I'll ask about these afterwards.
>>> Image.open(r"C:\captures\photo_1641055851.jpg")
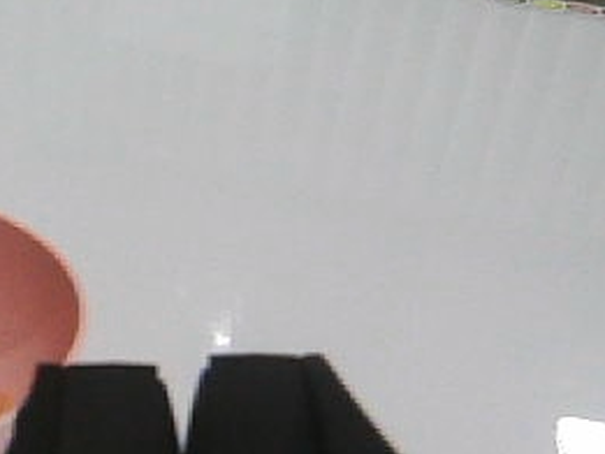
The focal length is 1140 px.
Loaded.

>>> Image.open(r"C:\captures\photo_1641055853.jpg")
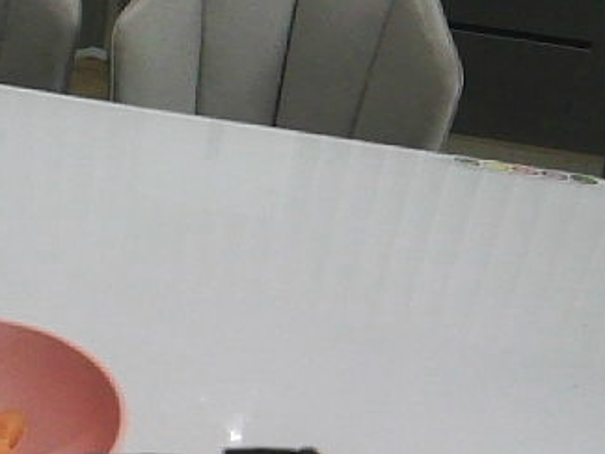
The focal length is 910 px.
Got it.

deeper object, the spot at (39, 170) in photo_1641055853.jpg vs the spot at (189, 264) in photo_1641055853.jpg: the spot at (39, 170) in photo_1641055853.jpg
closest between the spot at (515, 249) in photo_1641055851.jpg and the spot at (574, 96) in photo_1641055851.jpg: the spot at (515, 249) in photo_1641055851.jpg
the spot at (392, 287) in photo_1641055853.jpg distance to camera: 62.8cm
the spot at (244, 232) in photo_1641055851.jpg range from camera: 52.5cm
